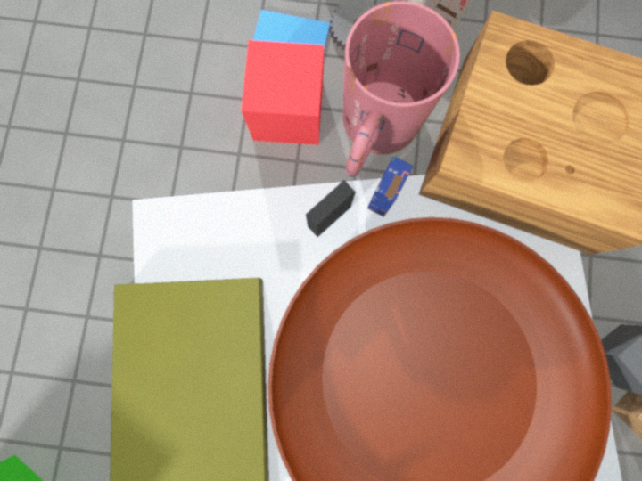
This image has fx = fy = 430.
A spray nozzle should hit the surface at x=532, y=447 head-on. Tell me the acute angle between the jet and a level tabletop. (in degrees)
About 73°

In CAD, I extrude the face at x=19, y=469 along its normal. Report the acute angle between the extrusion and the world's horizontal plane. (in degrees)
About 0°

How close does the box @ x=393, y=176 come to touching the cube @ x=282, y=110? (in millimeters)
About 62 mm

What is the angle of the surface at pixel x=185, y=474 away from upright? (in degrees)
About 90°

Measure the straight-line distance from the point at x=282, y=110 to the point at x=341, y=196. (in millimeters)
About 78 mm

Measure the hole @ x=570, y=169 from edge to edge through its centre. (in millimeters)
About 7 mm

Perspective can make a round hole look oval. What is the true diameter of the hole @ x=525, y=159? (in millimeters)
About 32 mm

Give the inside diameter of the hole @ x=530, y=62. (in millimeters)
About 36 mm

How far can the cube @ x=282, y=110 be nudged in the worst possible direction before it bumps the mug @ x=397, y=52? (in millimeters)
About 17 mm

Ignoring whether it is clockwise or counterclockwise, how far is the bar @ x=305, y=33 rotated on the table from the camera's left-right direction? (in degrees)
About 12°

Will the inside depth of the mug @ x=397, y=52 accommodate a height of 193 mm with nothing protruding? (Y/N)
N

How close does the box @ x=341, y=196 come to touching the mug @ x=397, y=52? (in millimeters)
About 6 mm

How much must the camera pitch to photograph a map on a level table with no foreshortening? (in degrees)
About 9°

